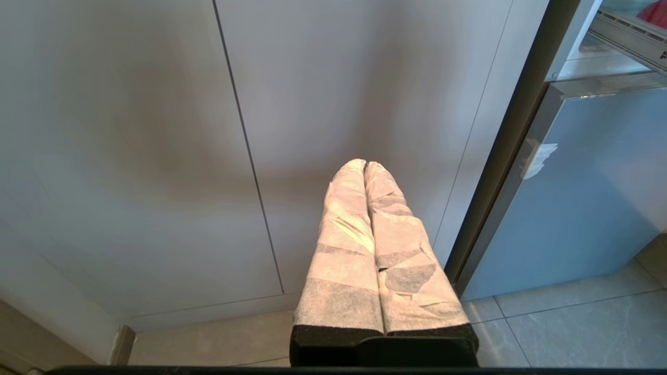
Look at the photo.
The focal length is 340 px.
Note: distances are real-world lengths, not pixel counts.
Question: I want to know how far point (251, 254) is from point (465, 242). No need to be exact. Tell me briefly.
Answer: Looks like 627 millimetres.

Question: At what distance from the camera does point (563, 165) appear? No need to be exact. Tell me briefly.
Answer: Roughly 727 millimetres.

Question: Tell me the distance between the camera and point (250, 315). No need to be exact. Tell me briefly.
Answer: Somewhere near 1135 millimetres.

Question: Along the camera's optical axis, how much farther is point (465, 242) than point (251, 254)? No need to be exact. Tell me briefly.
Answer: Point (465, 242) is 136 millimetres farther back.

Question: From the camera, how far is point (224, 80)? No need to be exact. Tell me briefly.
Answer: Roughly 549 millimetres.

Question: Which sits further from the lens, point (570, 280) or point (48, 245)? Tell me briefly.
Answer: Point (570, 280), I'd say.

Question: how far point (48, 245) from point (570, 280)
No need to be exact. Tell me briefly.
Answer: 1532 millimetres

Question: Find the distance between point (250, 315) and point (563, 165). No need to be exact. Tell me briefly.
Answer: It's about 984 millimetres.

